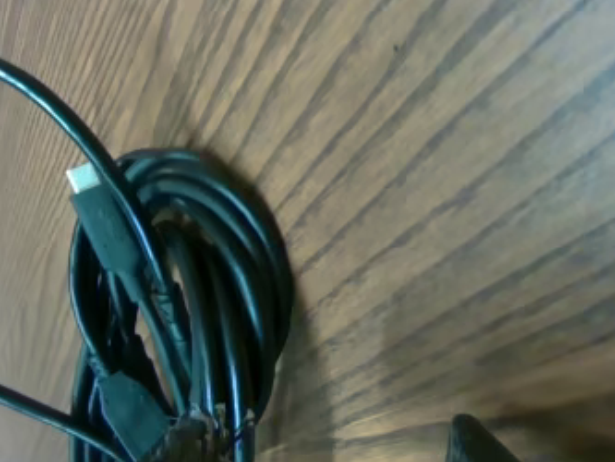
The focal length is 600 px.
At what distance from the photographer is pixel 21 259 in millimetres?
338

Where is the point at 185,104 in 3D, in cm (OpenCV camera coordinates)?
(-3.3, -3.5, 16.7)

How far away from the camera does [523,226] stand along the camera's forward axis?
0.305 feet

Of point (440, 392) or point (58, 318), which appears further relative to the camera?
point (58, 318)

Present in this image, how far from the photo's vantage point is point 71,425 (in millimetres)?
184

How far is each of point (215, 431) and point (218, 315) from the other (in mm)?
53

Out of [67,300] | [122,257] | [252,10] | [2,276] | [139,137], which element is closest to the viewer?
[252,10]

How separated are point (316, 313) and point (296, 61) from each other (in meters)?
0.056

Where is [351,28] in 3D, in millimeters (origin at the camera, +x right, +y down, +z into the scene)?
(9, -39, 113)

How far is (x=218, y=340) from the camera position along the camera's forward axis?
135 mm

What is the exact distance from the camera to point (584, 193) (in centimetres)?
8.4

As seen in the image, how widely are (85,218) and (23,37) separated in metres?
0.141

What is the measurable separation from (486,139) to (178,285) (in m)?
0.097

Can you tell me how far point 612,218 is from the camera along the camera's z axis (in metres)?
0.082

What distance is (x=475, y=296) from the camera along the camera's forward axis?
103mm

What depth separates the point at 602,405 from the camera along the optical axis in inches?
3.47

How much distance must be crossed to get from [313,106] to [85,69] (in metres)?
0.124

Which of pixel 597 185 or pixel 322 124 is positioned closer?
pixel 597 185

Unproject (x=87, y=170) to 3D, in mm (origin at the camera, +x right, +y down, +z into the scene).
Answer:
(-59, -16, 164)

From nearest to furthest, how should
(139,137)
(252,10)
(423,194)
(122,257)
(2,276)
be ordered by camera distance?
(423,194)
(252,10)
(122,257)
(139,137)
(2,276)

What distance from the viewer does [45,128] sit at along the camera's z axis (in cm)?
26.5

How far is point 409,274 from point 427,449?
3.6cm

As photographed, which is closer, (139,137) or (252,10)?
(252,10)
